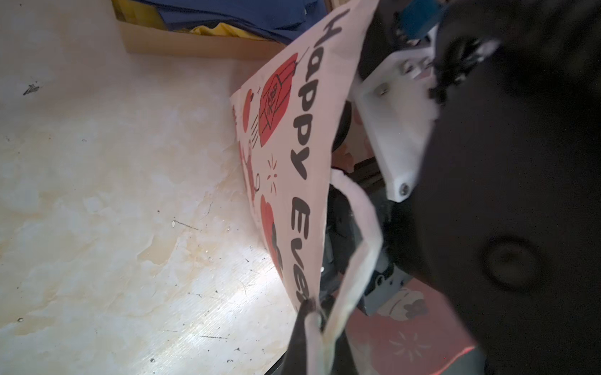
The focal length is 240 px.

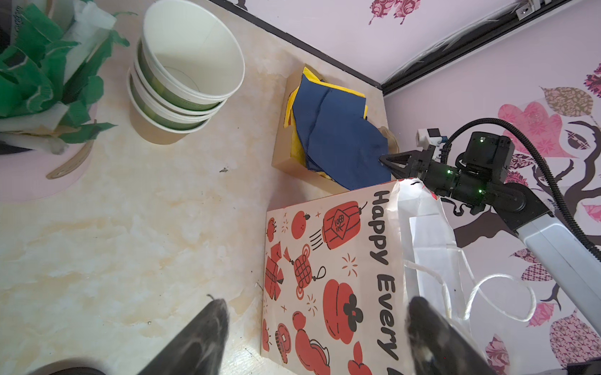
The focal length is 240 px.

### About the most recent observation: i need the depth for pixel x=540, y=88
0.544 meters

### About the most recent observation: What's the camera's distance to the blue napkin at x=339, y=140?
0.520 meters

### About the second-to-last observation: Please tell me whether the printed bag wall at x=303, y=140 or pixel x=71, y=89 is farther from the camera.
pixel x=71, y=89

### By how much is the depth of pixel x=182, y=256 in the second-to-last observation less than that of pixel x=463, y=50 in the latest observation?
0.345 meters

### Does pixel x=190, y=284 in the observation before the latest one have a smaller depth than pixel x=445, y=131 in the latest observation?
yes

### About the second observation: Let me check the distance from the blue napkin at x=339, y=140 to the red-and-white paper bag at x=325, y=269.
0.309 meters

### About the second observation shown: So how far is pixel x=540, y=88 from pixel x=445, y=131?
0.228 meters

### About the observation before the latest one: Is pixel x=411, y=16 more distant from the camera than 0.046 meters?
yes

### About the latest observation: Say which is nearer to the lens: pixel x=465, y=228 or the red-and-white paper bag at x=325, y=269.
the red-and-white paper bag at x=325, y=269

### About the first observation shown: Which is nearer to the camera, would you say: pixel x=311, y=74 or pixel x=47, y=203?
pixel x=311, y=74

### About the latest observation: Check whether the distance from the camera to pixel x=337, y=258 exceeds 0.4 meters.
no

